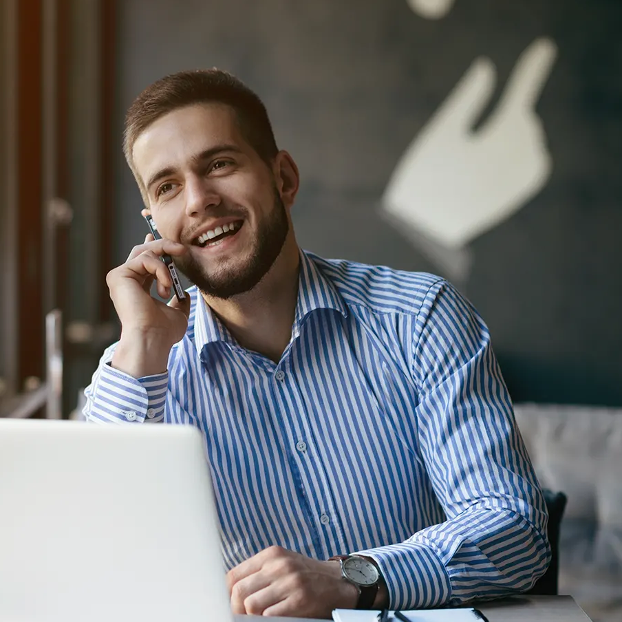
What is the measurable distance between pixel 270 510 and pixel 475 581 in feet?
1.54

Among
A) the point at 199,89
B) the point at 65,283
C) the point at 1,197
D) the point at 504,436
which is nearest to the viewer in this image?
the point at 504,436

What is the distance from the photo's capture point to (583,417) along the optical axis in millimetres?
3192

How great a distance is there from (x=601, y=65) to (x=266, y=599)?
3.13 meters

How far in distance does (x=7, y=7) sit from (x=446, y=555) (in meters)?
2.32

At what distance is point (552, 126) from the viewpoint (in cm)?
359

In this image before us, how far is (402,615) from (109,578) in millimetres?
364

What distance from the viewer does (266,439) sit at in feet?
5.09

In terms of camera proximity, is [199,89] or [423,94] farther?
[423,94]

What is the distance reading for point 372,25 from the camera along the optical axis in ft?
12.0

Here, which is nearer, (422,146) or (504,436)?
(504,436)

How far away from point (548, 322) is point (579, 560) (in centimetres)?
117

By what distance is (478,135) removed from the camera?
3643 mm

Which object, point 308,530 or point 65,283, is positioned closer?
point 308,530

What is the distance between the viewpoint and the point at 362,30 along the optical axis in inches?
144

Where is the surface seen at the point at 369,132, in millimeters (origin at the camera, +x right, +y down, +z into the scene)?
(252, -773, 3682)

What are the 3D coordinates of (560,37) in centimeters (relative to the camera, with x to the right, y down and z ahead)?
(104, -114, 355)

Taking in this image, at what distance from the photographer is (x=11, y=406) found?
2822 millimetres

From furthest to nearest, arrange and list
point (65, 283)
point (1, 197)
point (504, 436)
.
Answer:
point (65, 283)
point (1, 197)
point (504, 436)

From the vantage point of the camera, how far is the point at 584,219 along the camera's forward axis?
3599 mm

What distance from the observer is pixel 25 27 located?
282 cm

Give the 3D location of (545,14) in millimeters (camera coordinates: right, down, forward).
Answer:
(982, -1237, 3556)

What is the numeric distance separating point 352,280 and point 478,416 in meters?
0.44
